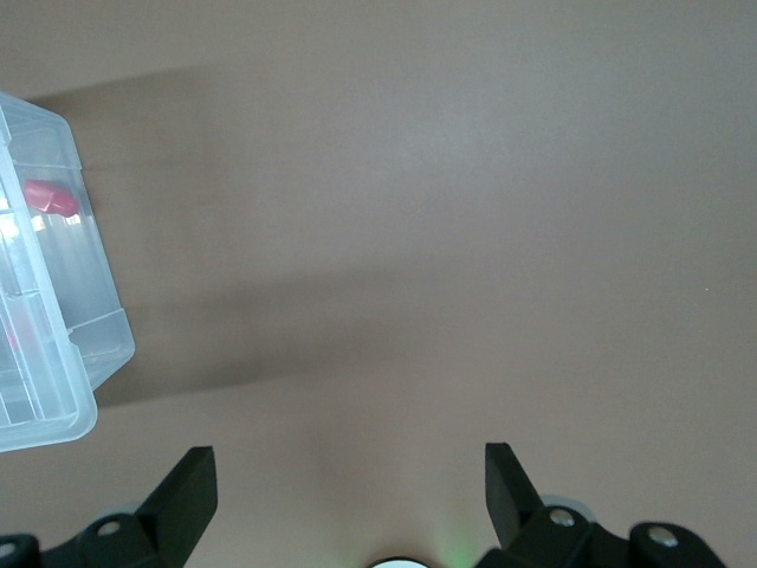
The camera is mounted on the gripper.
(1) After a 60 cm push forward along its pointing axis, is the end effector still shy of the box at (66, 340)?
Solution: no
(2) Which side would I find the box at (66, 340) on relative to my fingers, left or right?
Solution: Left, as far as I can tell.
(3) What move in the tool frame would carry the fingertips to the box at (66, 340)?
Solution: Move the gripper 31.6 cm to the left, 3.3 cm down and 31.3 cm forward.
